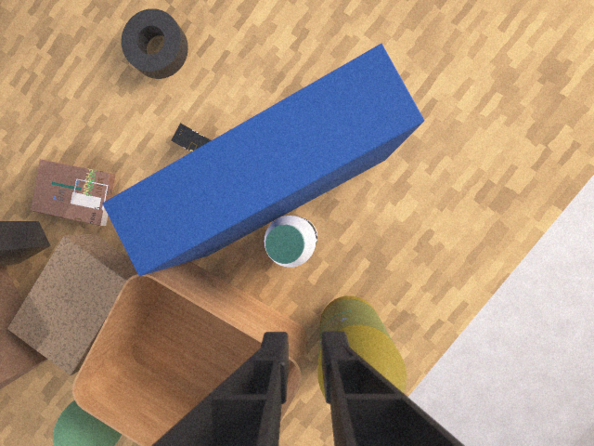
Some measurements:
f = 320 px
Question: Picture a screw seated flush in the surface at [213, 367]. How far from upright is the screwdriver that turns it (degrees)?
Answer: 0°

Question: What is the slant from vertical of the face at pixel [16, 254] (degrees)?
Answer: 0°

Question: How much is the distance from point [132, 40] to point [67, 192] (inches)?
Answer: 7 inches

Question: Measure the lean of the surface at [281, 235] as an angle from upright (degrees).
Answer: 90°

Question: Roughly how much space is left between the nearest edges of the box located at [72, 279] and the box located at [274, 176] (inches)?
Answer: 3 inches

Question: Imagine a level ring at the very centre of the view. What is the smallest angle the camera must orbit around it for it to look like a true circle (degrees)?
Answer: 5°

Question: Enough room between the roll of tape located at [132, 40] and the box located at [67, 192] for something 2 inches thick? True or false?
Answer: true

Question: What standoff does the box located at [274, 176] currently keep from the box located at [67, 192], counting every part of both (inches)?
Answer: 4 inches

